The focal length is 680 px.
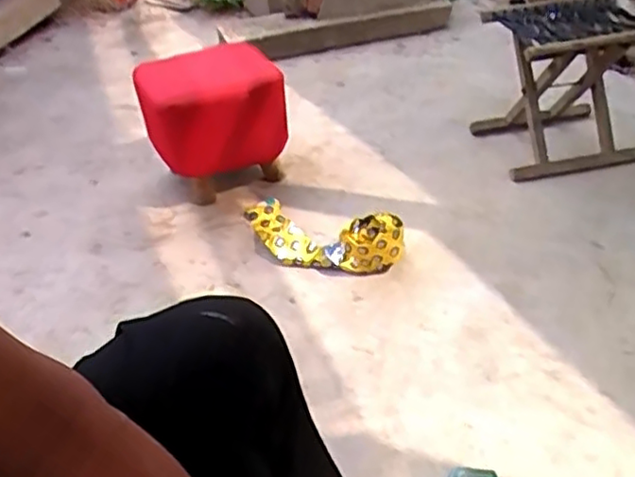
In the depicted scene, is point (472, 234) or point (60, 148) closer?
point (472, 234)

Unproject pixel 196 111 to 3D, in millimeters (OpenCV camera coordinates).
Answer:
(-249, -261, 1388)

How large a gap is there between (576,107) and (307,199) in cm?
72.0

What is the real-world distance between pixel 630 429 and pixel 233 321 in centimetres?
73.2

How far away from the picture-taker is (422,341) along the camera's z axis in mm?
1102

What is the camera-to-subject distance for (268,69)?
1.370 meters

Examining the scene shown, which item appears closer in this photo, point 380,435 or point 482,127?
point 380,435

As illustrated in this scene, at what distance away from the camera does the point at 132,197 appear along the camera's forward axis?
154.4cm

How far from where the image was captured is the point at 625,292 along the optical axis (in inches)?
46.04

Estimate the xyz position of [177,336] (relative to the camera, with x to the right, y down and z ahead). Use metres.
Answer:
(-0.094, 0.065, 0.450)

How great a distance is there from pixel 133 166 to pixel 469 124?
84.4 centimetres

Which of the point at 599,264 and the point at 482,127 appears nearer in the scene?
the point at 599,264

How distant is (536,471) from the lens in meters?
0.890

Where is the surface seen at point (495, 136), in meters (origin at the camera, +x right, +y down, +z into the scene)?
(0.423, -0.241, 1.604)

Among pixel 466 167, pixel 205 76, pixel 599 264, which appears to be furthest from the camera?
pixel 466 167

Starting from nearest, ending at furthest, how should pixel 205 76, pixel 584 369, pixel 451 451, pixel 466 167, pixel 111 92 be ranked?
pixel 451 451 < pixel 584 369 < pixel 205 76 < pixel 466 167 < pixel 111 92

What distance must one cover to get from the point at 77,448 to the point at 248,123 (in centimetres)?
110.1

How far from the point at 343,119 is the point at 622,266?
773 millimetres

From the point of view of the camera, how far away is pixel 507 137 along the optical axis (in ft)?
5.205

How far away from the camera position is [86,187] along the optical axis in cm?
161.1

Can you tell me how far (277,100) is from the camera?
1.367m

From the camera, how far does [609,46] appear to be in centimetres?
131.0

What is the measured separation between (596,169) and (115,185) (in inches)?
43.03
